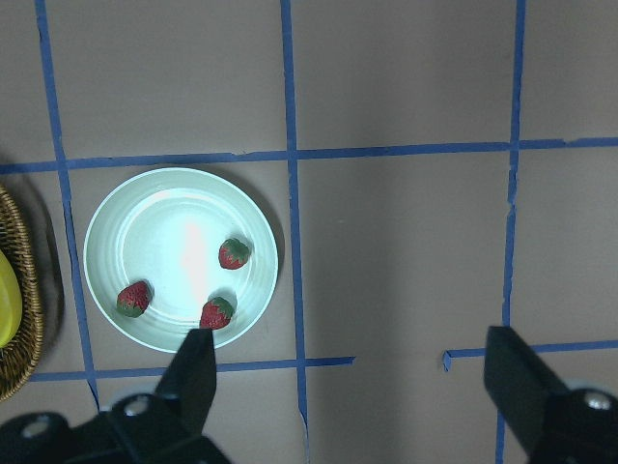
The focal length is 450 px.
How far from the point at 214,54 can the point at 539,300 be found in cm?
44.3

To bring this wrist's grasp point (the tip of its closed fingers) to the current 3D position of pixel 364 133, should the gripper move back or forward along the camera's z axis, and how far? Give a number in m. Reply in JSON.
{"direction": "forward", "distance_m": 0.312}

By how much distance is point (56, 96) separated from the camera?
1.474 ft

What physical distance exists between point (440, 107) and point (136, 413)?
441mm

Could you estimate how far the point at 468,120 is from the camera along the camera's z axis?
0.474 metres

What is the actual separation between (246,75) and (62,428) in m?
0.410

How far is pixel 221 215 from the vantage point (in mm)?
475

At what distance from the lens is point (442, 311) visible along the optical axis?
512mm

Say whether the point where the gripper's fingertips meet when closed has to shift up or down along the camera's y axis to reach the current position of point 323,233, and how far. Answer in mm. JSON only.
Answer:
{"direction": "up", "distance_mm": 35}

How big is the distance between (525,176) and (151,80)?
404 millimetres

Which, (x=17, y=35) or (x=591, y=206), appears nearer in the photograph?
(x=17, y=35)

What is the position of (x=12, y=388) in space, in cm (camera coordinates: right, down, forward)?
(-31.8, 16.5, 46.9)

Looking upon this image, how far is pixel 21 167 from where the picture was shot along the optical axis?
0.461 m

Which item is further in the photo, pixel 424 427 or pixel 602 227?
pixel 424 427

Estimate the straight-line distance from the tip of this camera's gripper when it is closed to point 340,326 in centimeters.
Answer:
35.8

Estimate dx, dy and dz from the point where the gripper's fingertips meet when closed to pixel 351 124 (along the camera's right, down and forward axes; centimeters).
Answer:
(2.4, -14.8, 30.9)

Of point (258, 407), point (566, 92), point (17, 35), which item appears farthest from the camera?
point (258, 407)

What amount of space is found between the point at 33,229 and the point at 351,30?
15.31 inches

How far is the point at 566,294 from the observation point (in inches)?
20.33

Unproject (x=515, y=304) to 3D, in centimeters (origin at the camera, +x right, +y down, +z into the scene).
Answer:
(22.6, 8.4, 51.5)

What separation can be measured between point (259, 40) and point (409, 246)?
26.6 cm

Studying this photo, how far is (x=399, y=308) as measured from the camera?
50.9cm

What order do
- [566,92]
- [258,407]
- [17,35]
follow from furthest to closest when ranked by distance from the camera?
[258,407] > [566,92] > [17,35]

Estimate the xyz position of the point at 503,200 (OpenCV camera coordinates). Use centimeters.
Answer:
(20.3, -3.2, 49.2)

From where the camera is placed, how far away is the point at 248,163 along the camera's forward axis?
471mm

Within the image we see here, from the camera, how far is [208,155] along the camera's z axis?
0.468 meters
